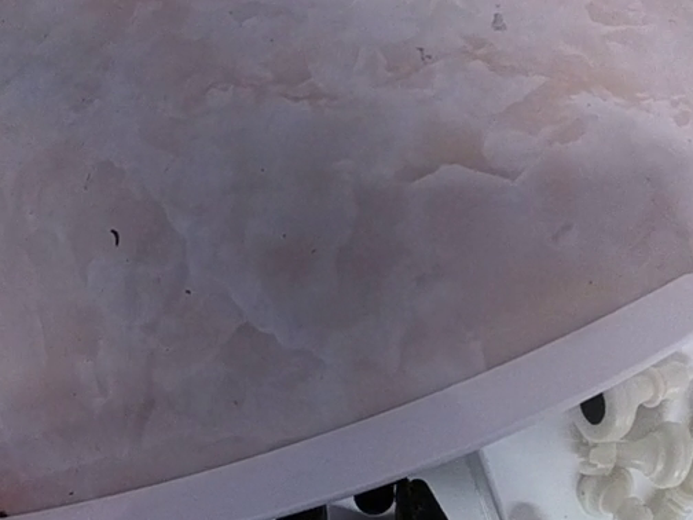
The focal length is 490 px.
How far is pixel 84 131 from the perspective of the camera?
114mm

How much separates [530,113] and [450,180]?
0.03 metres

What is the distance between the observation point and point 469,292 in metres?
0.11

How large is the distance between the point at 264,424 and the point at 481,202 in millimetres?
75

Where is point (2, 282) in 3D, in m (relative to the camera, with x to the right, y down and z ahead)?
(-0.099, 0.007, 0.115)

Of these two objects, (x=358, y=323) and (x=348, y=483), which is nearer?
(x=348, y=483)

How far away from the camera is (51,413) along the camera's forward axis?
0.378 ft

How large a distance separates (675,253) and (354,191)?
8.8 cm

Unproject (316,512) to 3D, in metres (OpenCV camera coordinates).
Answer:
(-0.006, 0.047, 0.081)

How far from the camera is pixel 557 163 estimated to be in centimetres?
11.1

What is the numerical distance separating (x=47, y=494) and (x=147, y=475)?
3.9 centimetres

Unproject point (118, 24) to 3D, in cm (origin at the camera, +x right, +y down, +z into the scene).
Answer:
(-6.3, -6.5, 11.4)

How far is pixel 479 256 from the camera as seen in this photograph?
11.2 centimetres

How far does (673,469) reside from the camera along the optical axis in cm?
10.6

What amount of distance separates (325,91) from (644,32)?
0.305 feet

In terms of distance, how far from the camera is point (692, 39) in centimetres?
10.9

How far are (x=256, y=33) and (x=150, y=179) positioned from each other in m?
0.04

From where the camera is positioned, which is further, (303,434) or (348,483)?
(303,434)

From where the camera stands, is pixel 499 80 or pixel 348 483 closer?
pixel 348 483

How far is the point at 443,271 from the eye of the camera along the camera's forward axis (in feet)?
0.37

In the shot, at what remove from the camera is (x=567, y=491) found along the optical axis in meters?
0.11
